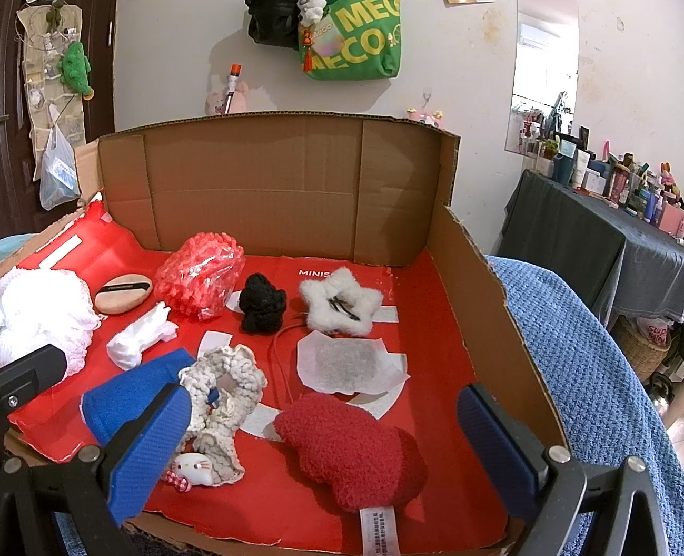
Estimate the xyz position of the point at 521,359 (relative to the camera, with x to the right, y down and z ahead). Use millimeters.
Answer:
(73, 32, 113)

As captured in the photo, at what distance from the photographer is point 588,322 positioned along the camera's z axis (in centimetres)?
25.0

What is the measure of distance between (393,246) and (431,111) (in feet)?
3.221

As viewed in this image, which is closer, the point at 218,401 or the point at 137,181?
the point at 218,401

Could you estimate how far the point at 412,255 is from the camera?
29.9 cm

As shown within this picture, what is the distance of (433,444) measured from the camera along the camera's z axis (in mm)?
144

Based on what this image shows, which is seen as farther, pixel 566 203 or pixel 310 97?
pixel 310 97

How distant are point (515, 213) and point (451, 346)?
1.160 metres

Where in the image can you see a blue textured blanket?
[601,349]

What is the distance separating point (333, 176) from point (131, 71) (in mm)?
1471

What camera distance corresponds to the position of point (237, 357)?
15.2 cm

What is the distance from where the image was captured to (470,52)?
89.5cm

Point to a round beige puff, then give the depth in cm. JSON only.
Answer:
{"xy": [121, 291], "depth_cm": 22.4}

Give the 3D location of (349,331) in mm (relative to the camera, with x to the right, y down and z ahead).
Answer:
(5, 36, 217)

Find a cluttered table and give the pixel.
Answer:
(647, 223)

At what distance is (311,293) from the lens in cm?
23.3

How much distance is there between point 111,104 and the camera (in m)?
1.076

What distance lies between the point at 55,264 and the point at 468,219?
129.4 cm

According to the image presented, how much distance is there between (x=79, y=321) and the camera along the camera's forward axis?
14.7 centimetres

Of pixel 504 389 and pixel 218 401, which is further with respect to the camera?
pixel 218 401
